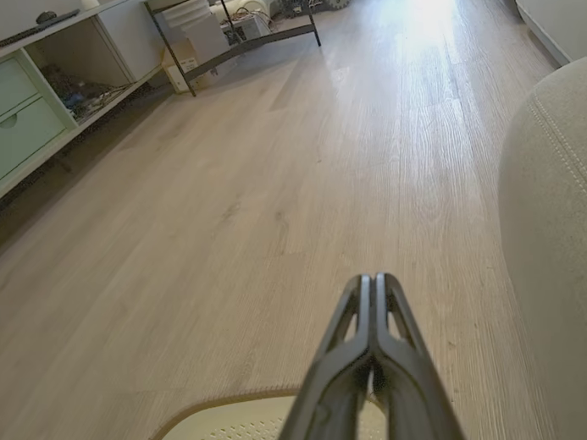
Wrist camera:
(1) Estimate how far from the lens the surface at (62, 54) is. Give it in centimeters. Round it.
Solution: 227 centimetres
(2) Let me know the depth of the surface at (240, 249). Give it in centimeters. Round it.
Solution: 103 centimetres
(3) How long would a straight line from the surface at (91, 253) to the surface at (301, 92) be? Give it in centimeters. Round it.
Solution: 100 centimetres
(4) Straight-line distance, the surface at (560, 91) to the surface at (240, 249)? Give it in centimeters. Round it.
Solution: 78 centimetres
